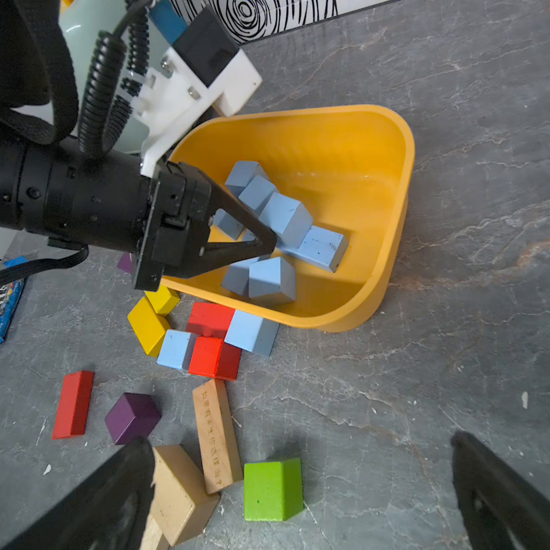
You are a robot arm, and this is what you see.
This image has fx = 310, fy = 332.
Question: between the green block at pixel (272, 480) and the red block at pixel (74, 405) which is further from camera
Reply in plain English.
Answer: When the green block at pixel (272, 480) and the red block at pixel (74, 405) are compared by camera distance, the farther is the red block.

Question: how wide would u say the green block at pixel (272, 480) is
Answer in mm. A rough figure will do. Reply in plain English.
Answer: The green block at pixel (272, 480) measures 38 millimetres across.

Question: Tell me how far into the scene the yellow plastic tub at pixel (336, 155) sits, measured from the camera. Answer in mm. A rough figure will do. Reply in plain English.
Answer: The photo places the yellow plastic tub at pixel (336, 155) at a depth of 282 millimetres.

